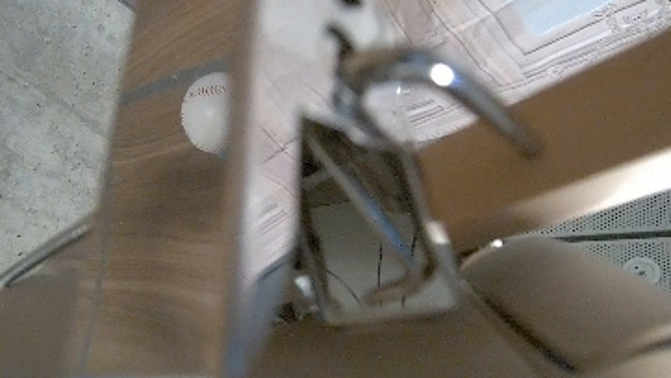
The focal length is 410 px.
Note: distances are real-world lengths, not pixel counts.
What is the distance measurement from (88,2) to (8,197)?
15.37 inches

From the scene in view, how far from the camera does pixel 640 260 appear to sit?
118.9 centimetres

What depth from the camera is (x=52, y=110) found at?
0.701 m

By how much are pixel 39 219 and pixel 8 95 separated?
0.207 m

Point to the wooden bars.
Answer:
[193,139]

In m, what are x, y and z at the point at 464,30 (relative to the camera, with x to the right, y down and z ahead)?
(0.161, -0.187, 0.571)

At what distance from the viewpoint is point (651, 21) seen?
534 millimetres

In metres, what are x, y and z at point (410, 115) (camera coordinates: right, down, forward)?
(0.124, -0.116, 0.752)

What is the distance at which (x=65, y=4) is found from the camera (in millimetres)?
743

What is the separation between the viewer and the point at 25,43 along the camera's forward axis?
68.1 cm

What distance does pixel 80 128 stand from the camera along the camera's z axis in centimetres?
73.4

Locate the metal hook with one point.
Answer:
(423, 73)

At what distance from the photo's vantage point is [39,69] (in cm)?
69.4

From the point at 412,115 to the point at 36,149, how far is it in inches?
26.43

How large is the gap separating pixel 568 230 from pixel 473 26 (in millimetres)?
968

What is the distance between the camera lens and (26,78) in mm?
675
